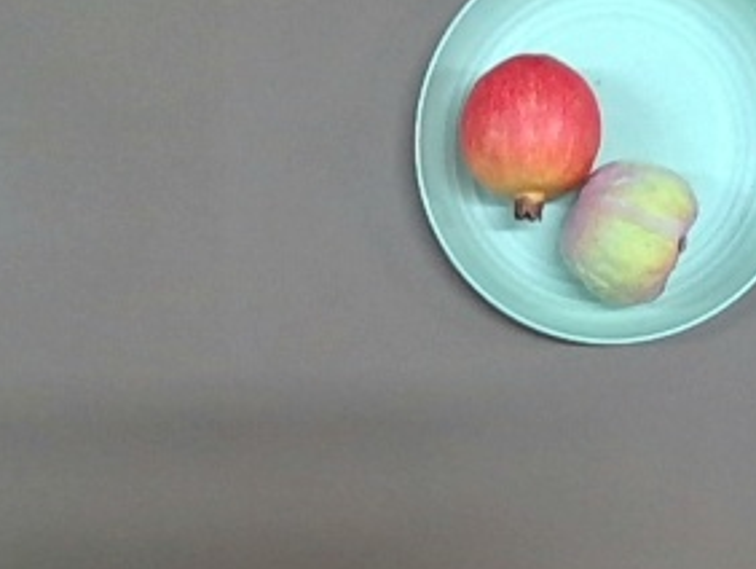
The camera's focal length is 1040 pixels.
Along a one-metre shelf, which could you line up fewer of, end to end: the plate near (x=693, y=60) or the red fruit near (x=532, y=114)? The plate
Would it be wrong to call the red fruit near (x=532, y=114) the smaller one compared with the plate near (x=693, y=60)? No
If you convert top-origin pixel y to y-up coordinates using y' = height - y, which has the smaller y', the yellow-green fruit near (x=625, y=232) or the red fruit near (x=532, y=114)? The yellow-green fruit
